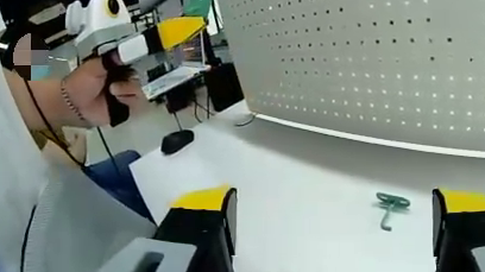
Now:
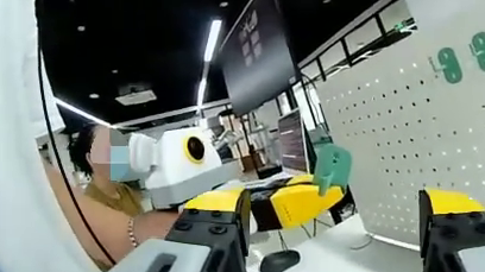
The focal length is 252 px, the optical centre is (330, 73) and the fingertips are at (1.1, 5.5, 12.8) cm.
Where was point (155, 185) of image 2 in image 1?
[82, 38]
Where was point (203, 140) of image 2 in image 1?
[119, 0]
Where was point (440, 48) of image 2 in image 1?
out of view
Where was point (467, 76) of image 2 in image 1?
out of view
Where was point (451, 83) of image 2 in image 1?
out of view
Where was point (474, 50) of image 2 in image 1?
out of view
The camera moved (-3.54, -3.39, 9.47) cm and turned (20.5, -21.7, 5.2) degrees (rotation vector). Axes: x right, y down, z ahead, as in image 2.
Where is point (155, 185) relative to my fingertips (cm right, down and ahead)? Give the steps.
In image 1: (82, 38)
Lens distortion: too large to triangulate
Estimated depth ~ 16.6 cm
Right of the camera ~ -15.4 cm
Down from the camera ~ 9.9 cm
From the fingertips = (right, down, depth) - fingertips = (-15.4, 9.9, 16.6) - (1.1, 5.5, 12.8) = (-16.5, 4.4, 3.8) cm
Between the fingers? no
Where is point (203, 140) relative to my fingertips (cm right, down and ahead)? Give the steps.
In image 1: (119, 0)
Lens distortion: too large to triangulate
Estimated depth ~ 21.3 cm
Right of the camera ~ -12.1 cm
Down from the camera ~ 6.4 cm
From the fingertips = (right, down, depth) - fingertips = (-12.1, 6.4, 21.3) - (1.1, 5.5, 12.8) = (-13.2, 0.9, 8.5) cm
Between the fingers? no
